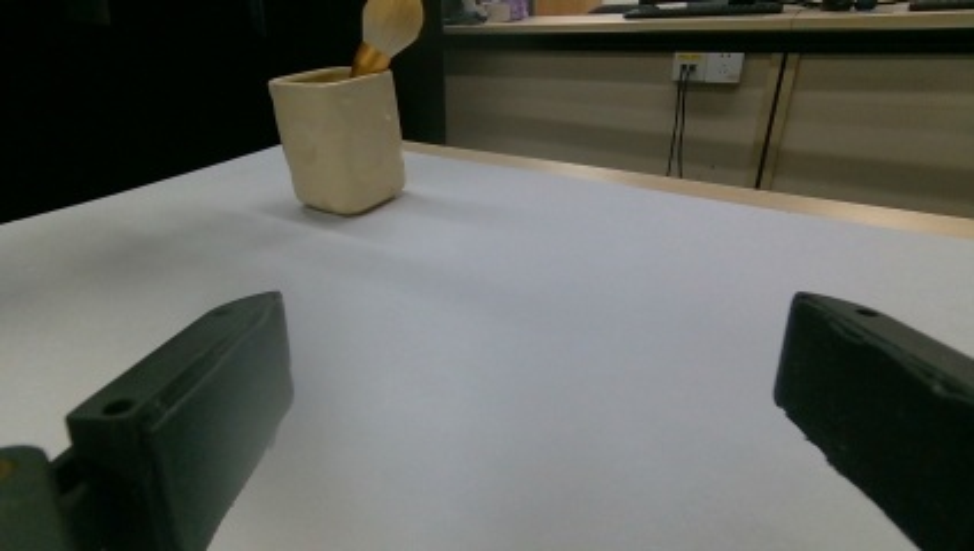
Quick one: is the cup at (336,111) under 19 cm wide? yes
